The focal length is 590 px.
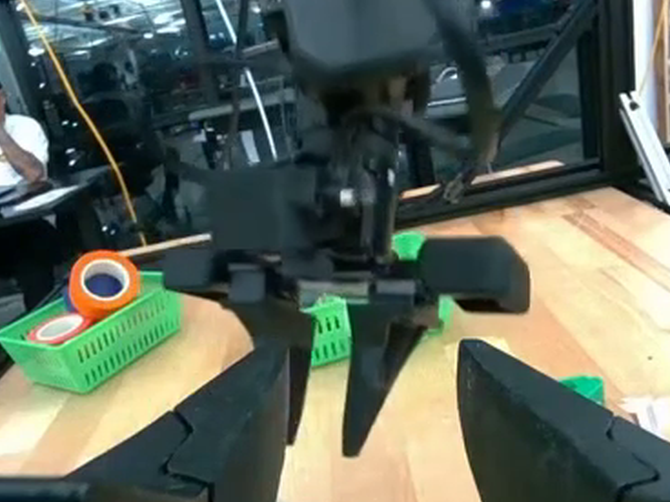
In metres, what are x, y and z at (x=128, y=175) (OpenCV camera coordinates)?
(-1.071, -0.389, 3.022)

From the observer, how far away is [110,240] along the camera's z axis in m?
2.47

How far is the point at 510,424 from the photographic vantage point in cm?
8.1

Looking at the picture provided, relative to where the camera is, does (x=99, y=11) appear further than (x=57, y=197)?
Yes

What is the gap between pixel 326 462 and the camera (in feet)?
1.24

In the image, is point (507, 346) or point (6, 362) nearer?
point (507, 346)

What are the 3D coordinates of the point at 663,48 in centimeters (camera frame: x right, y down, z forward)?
(170.4, -105.3, 311.3)

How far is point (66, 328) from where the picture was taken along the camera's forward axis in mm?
543

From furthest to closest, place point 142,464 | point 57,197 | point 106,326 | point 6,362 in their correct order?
1. point 57,197
2. point 6,362
3. point 106,326
4. point 142,464

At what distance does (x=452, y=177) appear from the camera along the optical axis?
32.16 inches

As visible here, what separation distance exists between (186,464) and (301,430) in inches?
14.48

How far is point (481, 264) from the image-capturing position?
0.26 metres

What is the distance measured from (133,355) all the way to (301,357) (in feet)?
1.02

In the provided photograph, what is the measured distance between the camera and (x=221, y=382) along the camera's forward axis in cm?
8.5

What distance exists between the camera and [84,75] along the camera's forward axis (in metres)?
2.99

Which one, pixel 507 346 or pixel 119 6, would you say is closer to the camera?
pixel 507 346

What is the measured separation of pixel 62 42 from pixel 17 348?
9.504 feet

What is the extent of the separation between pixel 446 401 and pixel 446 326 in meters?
0.11

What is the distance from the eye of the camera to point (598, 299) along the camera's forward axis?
0.51 m

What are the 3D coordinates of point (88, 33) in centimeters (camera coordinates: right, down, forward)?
(-125.7, -110.5, 296.5)

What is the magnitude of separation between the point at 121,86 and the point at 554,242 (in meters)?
2.84

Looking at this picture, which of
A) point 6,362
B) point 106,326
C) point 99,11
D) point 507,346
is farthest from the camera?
point 99,11

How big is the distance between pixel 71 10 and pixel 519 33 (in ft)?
7.39
